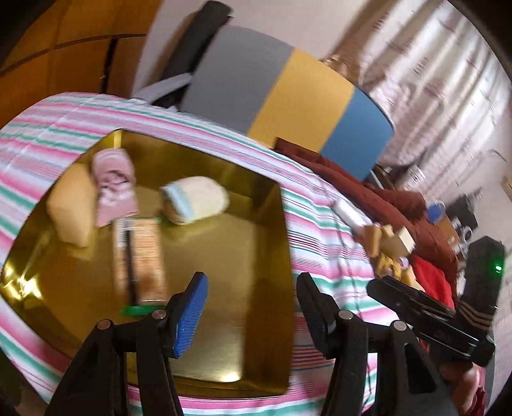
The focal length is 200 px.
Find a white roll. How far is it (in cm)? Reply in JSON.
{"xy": [195, 203], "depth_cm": 21.5}
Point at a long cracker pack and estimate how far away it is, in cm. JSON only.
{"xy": [141, 256], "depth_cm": 16.7}
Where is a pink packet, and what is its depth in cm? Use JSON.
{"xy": [114, 189], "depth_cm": 18.8}
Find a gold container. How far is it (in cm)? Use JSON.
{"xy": [230, 253], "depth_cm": 24.1}
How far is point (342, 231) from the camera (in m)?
0.392
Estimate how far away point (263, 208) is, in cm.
31.1
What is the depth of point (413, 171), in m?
0.973
